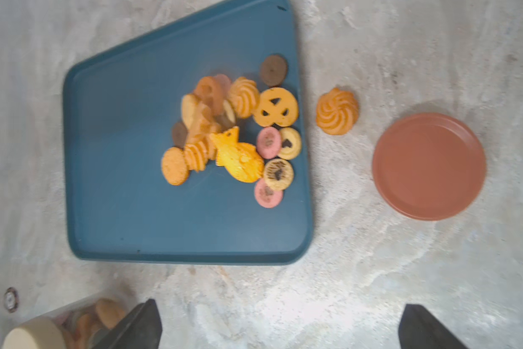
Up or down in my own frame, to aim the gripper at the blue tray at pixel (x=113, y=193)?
down
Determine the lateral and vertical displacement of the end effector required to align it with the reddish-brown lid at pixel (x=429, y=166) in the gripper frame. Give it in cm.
12.0 right, 2.1 down
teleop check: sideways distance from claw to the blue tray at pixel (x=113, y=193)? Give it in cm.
23.2 left
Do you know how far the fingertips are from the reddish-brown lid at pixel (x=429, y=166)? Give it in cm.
18.4
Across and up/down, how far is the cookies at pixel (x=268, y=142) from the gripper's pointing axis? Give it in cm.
1.2 left, 3.2 down
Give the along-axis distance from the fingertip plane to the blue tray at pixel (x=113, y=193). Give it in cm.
26.8
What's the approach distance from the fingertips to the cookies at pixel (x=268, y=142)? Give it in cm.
20.2
